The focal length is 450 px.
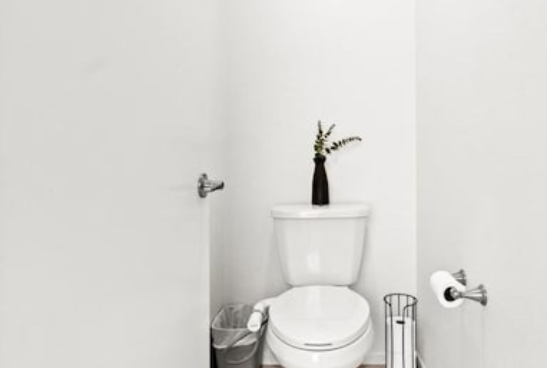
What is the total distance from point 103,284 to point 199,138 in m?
0.51

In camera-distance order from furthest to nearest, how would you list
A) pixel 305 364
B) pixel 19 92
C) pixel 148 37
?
1. pixel 305 364
2. pixel 148 37
3. pixel 19 92

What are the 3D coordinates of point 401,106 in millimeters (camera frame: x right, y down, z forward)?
(615, -369, 2087)

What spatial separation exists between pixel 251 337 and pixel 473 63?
1.32 meters

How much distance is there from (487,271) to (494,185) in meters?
0.24

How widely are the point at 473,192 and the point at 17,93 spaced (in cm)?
116

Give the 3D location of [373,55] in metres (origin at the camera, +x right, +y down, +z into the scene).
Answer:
(0.48, -0.62, 2.10)

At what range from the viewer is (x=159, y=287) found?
0.91 metres

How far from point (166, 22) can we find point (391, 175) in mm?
1409

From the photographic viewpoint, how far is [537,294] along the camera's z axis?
35.0 inches

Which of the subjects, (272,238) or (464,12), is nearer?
(464,12)

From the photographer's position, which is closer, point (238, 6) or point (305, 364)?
point (305, 364)

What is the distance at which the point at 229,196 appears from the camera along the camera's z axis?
7.08ft

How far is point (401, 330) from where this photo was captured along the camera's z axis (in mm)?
1847

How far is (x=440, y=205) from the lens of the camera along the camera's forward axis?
1641 mm

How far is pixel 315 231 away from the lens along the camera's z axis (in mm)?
1853

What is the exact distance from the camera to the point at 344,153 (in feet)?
6.88

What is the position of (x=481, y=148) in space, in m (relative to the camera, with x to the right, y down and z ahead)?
(0.60, -0.10, 1.22)

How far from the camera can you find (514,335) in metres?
0.99

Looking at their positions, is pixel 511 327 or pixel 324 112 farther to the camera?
pixel 324 112

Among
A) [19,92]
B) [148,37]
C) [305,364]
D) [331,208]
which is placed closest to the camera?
[19,92]

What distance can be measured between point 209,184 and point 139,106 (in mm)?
368

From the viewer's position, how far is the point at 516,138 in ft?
3.29
